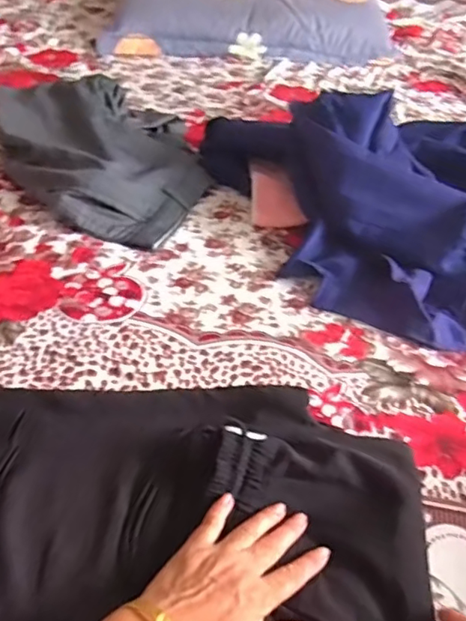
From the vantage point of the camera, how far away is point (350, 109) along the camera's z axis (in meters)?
0.750

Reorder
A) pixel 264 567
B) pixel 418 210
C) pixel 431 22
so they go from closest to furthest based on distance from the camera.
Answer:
pixel 264 567, pixel 418 210, pixel 431 22

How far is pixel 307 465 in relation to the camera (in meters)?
0.478

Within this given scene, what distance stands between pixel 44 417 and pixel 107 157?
40.4cm

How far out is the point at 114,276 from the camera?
2.300 ft

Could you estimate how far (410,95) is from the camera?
1.206 meters

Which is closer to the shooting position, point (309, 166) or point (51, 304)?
point (51, 304)

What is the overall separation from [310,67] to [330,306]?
2.673 ft

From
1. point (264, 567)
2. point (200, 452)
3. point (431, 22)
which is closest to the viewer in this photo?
point (264, 567)

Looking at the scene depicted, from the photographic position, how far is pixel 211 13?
1310 mm

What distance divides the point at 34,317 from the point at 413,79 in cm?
104.4

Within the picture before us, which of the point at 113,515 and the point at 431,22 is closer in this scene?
the point at 113,515

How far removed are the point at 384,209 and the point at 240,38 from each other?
0.768m

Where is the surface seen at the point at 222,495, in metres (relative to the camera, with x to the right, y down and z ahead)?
(-0.008, 0.150, 0.445)

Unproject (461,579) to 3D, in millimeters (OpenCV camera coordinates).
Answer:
(178, 210, 431)

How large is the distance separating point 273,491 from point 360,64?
1137mm

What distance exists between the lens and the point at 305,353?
2.038 ft

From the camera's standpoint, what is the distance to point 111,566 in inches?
16.20

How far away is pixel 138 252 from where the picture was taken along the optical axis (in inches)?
29.29

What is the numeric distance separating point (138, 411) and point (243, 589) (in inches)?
7.86

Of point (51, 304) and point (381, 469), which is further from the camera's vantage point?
point (51, 304)

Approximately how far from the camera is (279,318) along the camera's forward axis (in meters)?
0.663

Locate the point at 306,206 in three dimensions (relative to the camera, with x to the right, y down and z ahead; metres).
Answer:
(0.099, -0.140, 0.764)
